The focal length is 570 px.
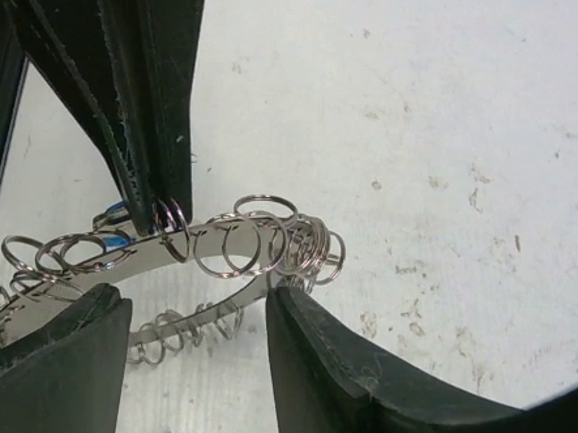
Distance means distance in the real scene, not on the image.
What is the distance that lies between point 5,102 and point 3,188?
59 millimetres

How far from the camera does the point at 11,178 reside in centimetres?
31.0

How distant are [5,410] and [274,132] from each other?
0.334 metres

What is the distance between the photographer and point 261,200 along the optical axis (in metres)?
0.363

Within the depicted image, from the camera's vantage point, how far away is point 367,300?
0.360m

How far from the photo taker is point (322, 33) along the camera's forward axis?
0.447m

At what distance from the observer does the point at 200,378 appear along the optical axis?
11.90 inches

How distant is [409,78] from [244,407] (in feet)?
0.931

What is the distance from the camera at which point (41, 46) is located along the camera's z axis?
161mm

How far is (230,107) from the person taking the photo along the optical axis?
385 mm

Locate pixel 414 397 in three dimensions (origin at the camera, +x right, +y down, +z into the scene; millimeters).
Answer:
(16, 24, 77)

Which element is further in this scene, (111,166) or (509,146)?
(509,146)

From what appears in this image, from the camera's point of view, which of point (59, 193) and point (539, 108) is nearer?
point (59, 193)

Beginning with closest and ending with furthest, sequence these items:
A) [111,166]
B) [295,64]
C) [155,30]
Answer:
[155,30]
[111,166]
[295,64]

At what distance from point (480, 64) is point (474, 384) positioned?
266 millimetres

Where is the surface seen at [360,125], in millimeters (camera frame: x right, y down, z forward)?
(49, -65, 419)

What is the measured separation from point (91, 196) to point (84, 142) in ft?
0.122

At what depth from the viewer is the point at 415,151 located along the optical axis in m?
0.427

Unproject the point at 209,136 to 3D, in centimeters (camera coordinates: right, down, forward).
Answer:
(-5.3, -5.3, 37.0)

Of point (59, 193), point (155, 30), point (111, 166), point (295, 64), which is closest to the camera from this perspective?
point (155, 30)

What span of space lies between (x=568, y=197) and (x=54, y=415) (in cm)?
45.6

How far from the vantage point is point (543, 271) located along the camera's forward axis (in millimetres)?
421

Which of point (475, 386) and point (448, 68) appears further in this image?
point (448, 68)
